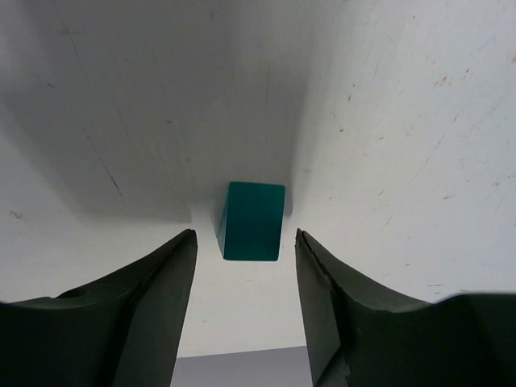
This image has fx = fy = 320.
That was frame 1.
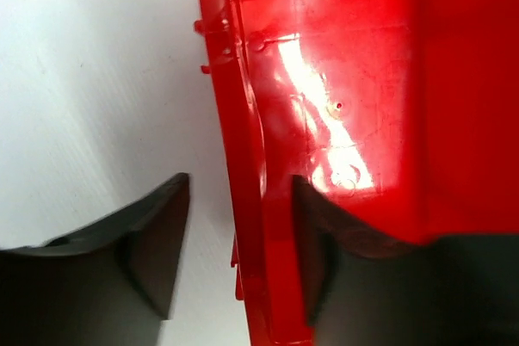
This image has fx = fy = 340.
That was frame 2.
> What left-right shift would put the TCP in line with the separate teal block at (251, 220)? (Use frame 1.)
0.3 cm to the right
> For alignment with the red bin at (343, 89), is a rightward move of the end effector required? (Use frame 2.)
yes
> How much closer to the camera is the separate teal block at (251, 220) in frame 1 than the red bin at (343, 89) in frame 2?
4.7 cm
